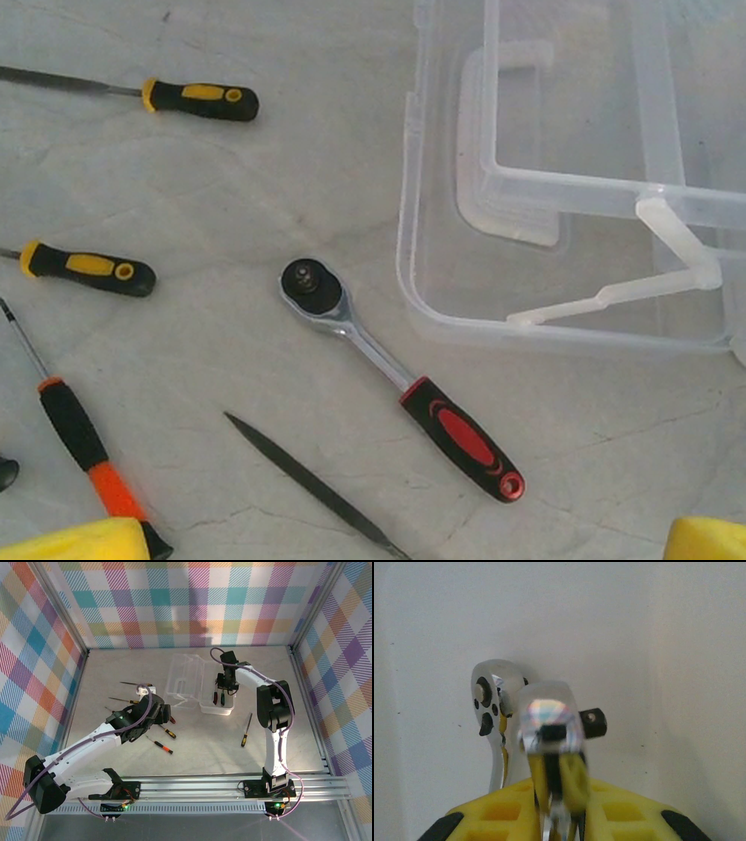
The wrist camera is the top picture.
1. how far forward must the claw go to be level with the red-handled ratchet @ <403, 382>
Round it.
7 in
